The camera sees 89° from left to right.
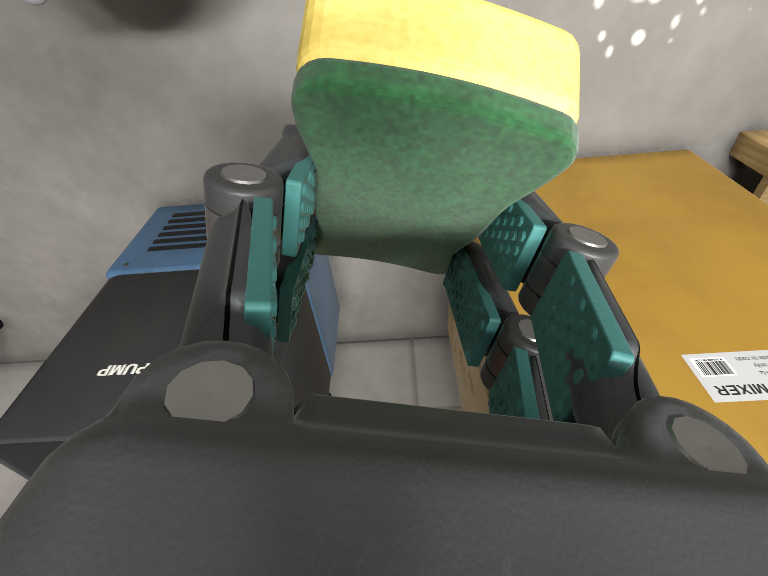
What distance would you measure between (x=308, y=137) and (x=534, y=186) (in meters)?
0.055

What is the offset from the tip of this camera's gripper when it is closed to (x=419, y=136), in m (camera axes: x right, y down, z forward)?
(0.004, -0.017, -0.042)

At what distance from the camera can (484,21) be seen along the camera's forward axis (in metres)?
0.084

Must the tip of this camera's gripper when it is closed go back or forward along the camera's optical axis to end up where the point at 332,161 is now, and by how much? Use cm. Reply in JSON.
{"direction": "back", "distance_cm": 3.2}

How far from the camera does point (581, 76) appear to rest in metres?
0.593

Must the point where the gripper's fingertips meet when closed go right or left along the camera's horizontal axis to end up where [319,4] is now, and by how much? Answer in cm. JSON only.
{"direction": "left", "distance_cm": 1.7}

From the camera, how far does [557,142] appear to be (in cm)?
8.2

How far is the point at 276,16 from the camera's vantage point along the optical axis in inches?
21.23

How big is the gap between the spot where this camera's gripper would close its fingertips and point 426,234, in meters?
0.012

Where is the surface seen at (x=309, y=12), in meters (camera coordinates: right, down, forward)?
(-0.016, -0.058, 0.082)

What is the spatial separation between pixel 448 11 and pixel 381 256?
0.092 meters

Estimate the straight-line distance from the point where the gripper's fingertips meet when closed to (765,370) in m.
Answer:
0.407

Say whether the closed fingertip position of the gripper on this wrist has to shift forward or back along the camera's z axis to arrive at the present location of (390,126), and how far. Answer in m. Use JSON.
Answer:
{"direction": "back", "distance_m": 0.044}

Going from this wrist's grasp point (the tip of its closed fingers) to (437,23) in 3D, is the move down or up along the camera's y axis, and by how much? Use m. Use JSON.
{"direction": "up", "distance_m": 0.039}

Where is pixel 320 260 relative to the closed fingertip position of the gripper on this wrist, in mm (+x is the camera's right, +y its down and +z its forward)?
(-120, -34, 594)

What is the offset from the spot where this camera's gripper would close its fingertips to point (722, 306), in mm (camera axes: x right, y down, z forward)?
(345, 35, 276)

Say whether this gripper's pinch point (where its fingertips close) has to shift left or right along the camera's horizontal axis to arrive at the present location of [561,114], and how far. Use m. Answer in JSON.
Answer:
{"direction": "right", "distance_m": 0.034}

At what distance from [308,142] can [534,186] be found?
55mm

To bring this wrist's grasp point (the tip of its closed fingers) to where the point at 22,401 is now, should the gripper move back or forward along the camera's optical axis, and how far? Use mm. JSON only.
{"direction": "forward", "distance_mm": 295}

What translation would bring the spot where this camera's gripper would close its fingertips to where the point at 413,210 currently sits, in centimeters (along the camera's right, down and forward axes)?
(0.5, -0.7, -0.9)
